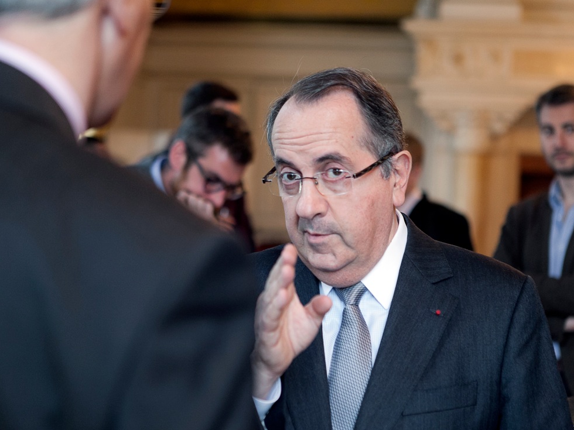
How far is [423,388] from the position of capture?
163cm

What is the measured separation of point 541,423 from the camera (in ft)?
5.43

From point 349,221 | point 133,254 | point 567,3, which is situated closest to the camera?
point 133,254

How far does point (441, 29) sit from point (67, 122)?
19.0 feet

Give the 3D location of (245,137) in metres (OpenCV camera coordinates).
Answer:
(-0.19, -0.36, 3.49)

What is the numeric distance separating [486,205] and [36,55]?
20.8ft

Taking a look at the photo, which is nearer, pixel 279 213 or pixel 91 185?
pixel 91 185

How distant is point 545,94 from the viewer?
3.79 m

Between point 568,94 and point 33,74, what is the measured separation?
3381mm

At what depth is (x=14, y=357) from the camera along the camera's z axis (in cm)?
68

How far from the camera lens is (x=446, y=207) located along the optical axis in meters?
3.88

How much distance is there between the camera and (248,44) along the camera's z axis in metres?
7.19

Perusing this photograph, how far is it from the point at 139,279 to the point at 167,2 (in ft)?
2.35

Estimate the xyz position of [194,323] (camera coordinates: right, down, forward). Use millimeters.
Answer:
(-87, 102, 695)

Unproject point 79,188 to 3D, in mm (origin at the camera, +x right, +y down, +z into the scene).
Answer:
(-199, -25, 712)

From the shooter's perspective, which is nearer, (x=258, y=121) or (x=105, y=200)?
(x=105, y=200)

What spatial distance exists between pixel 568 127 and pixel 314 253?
2.38 meters

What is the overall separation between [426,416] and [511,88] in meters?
5.08

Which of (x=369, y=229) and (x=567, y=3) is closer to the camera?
(x=369, y=229)

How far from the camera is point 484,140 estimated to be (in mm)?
6448

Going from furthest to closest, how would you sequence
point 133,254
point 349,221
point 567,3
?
point 567,3
point 349,221
point 133,254

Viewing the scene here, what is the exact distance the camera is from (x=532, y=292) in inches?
70.6

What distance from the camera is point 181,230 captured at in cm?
71
